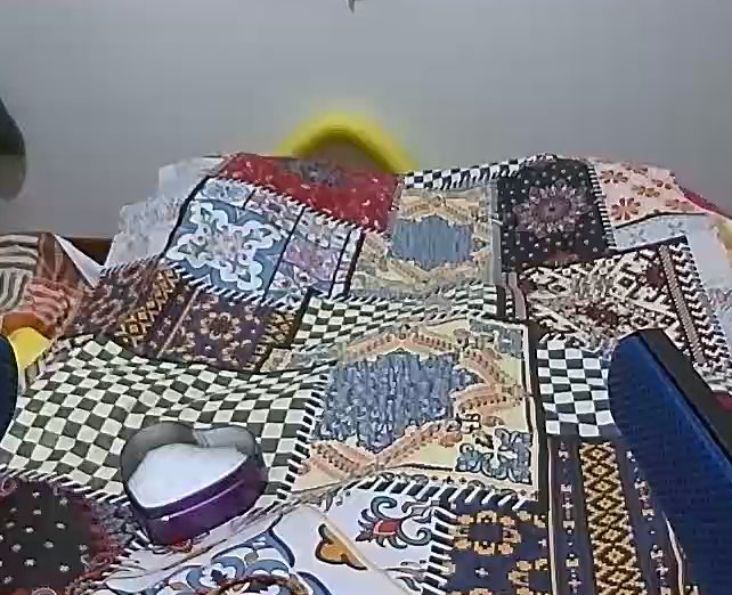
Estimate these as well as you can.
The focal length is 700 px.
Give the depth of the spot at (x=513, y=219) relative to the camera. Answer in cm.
The distance between the lens and the spot at (x=513, y=219) is 93.1 cm.

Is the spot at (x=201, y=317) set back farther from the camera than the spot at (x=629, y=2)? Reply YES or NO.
NO

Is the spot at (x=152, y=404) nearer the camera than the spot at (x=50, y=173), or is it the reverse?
Of the spot at (x=152, y=404) and the spot at (x=50, y=173), nearest the camera position is the spot at (x=152, y=404).

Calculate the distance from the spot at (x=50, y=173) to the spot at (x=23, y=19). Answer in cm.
The distance from the spot at (x=50, y=173) to the spot at (x=23, y=19) is 43.7 cm.

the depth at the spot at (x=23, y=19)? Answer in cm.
The distance between the lens and the spot at (x=23, y=19) is 159.6 cm.

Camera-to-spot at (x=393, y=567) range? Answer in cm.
The z-distance from the camera to the spot at (x=393, y=567) is 37.4 cm.

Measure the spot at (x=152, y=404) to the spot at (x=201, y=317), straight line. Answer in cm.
The distance from the spot at (x=152, y=404) to the spot at (x=201, y=317) is 17.0 cm.

